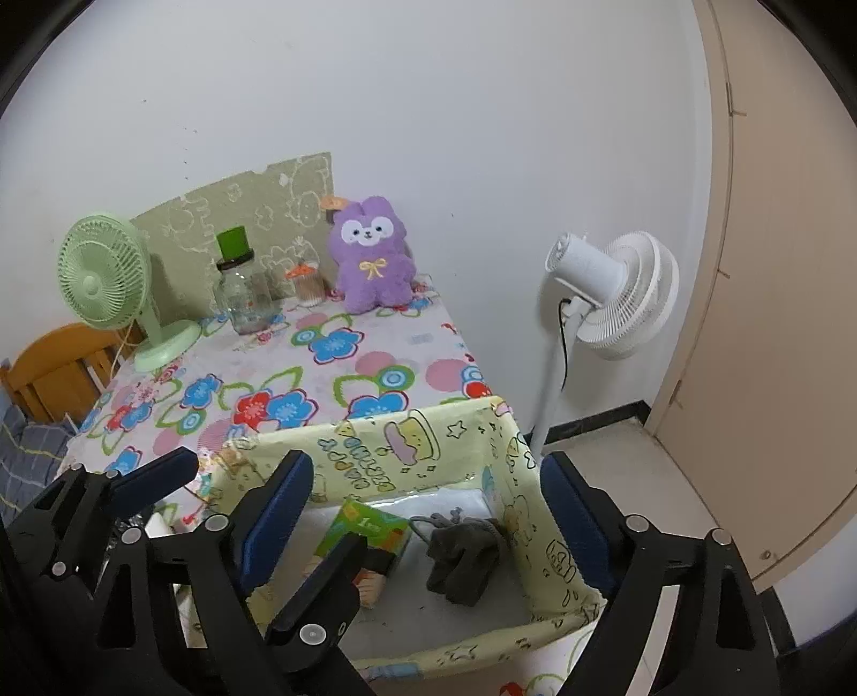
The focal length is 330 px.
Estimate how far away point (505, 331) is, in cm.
81.2
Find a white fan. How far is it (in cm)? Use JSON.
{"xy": [623, 288], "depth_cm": 54.7}
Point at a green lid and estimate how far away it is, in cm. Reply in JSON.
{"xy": [233, 240], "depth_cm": 44.3}
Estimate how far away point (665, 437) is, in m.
1.037
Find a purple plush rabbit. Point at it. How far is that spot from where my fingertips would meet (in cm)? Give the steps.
Where the fingertips would meet: pixel (428, 458), depth: about 12.9 cm
Purple plush rabbit: pixel (367, 235), depth: about 52.2 cm
Ahead = object depth - fingertip depth = 52.2 - 12.9 = 39.3 cm
Right of the fingertips: about -9.9 cm
Down from the fingertips: about -25.8 cm
Total distance = sqrt(ahead^2 + right^2 + down^2) = sqrt(39.3^2 + (-9.9)^2 + (-25.8)^2) = 48.0 cm
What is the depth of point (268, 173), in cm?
49.8
